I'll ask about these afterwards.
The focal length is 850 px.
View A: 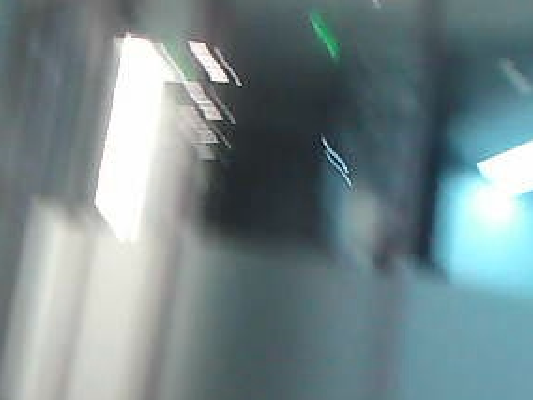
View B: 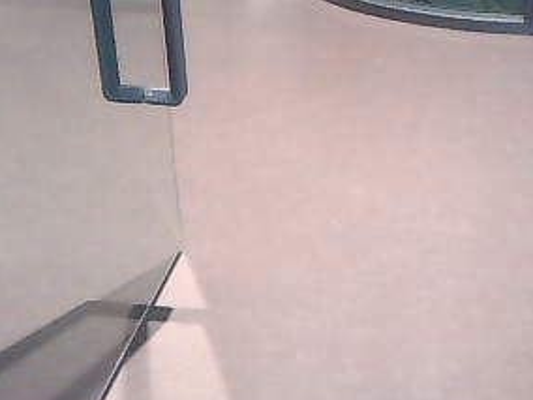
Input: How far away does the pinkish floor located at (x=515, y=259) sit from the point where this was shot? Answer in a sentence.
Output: The pinkish floor located at (x=515, y=259) sits about 1.71 metres away.
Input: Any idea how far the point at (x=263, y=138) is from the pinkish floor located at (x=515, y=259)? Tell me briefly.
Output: approx 0.77 metres
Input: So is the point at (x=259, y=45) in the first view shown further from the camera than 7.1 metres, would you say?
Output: No
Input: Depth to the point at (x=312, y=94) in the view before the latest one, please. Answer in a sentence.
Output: Its depth is about 3.40 metres.
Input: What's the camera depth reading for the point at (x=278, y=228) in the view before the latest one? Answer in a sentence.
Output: The depth is 3.44 metres.
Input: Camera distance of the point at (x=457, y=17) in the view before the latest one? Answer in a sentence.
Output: Its depth is about 3.17 metres.
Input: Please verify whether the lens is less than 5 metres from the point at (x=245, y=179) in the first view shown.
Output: Yes
